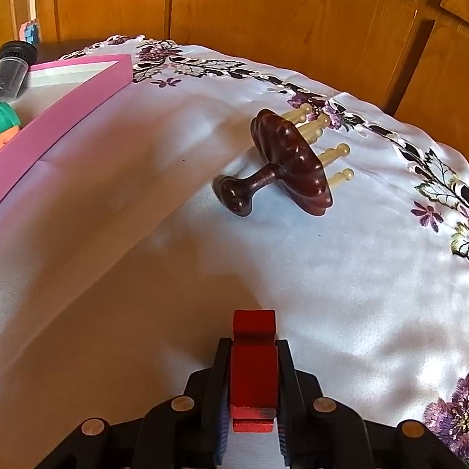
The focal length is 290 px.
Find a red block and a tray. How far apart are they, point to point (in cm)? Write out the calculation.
Red block: pixel (253, 367), depth ~ 9.7 cm
Tray: pixel (21, 143), depth ~ 12.9 cm
Offset across the image ~ 18.8 cm
Depth offset = 12.9 - 9.7 = 3.2 cm
Total distance = sqrt(offset across the image**2 + depth offset**2) = sqrt(18.8**2 + 3.2**2) = 19.1 cm
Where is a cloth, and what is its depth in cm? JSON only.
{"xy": [163, 272], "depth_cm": 13.2}
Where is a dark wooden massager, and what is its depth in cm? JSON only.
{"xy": [287, 162], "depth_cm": 13.0}
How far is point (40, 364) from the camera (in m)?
0.096
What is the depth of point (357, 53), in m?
0.285
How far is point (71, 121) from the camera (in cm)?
17.3
